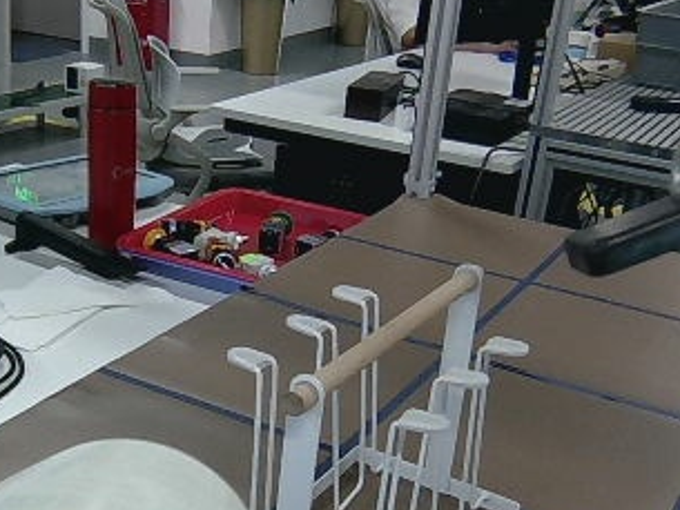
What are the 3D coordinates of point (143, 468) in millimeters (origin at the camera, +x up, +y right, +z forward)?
(-39, -36, 186)

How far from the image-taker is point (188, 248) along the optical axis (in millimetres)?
1335

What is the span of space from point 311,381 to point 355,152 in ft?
5.580

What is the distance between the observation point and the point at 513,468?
81.5 cm

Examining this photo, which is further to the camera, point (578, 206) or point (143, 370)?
point (578, 206)

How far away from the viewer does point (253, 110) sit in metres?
2.290

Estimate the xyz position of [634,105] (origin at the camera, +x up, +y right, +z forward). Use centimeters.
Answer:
(29.9, 59.4, 223.3)

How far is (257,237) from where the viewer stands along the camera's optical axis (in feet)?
4.818

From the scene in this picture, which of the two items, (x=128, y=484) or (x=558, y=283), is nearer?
(x=128, y=484)

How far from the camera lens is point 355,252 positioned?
49.53 inches

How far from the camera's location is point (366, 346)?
1.897 feet

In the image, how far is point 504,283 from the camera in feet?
3.942

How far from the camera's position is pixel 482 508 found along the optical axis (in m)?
0.754

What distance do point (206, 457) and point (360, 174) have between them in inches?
57.78

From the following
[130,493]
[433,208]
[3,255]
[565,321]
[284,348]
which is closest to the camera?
[130,493]

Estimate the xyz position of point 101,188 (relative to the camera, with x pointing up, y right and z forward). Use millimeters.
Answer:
(90, -316, 1362)

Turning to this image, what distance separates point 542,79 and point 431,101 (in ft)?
2.070

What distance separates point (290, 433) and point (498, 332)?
571 mm

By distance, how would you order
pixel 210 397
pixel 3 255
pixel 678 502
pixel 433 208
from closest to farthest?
pixel 678 502 < pixel 210 397 < pixel 3 255 < pixel 433 208

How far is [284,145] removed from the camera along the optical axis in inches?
89.59

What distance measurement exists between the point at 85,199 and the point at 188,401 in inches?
26.95

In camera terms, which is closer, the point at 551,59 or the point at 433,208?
the point at 433,208

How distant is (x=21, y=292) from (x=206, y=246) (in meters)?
0.250
